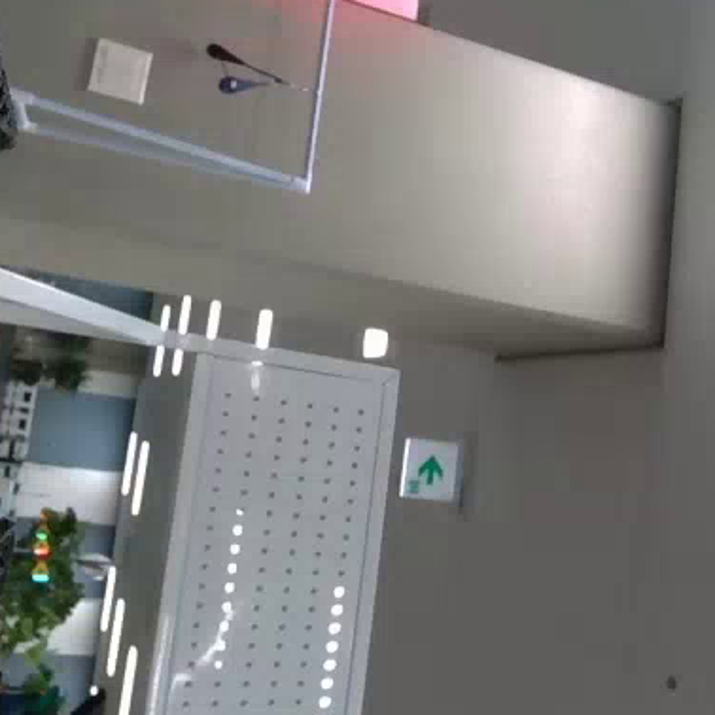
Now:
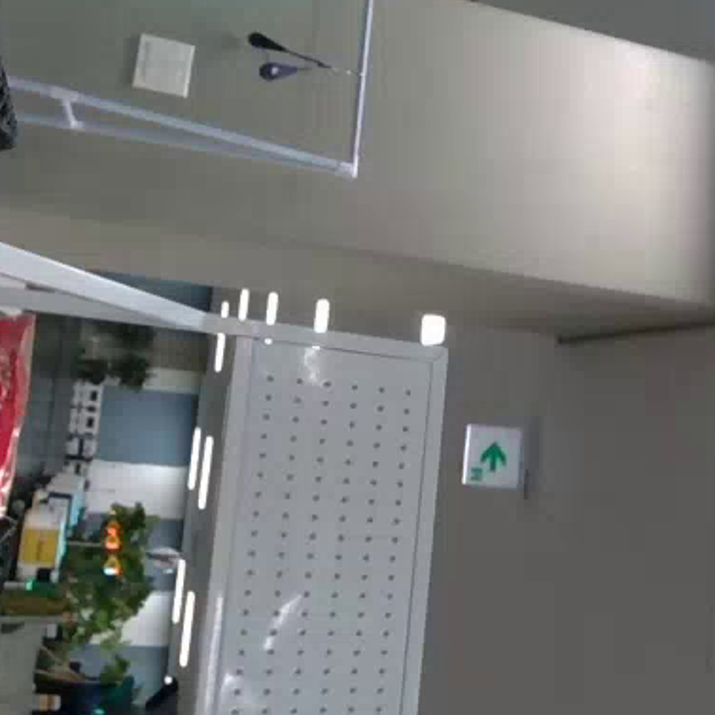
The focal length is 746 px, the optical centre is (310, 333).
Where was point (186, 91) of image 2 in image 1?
[142, 99]
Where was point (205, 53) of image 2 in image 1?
[162, 62]
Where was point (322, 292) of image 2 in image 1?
[267, 302]
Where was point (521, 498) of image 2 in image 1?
[456, 510]
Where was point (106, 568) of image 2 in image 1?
[34, 574]
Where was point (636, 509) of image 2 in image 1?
[566, 525]
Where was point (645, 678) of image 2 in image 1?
[570, 688]
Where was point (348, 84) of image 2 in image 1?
[304, 100]
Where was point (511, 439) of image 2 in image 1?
[449, 453]
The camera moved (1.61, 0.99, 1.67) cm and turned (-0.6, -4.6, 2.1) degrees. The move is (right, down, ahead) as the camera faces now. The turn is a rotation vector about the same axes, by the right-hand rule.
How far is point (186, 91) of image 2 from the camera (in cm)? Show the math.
Match in image 1: (142, 99)
Lens distortion: small
Without the rotation = (142, 99) rotated by (0.6, 4.6, -2.1) degrees = (195, 99)
Shift in x = 195 - 186 = 9 px, too small to triangulate
Estimated depth ≈ 164.5 cm
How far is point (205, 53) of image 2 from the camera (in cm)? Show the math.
Match in image 1: (162, 62)
Lens distortion: small
Without the rotation = (162, 62) rotated by (0.6, 4.6, -2.1) degrees = (213, 61)
Shift in x = 213 - 205 = 8 px, too small to triangulate
Estimated depth ≈ 166.3 cm
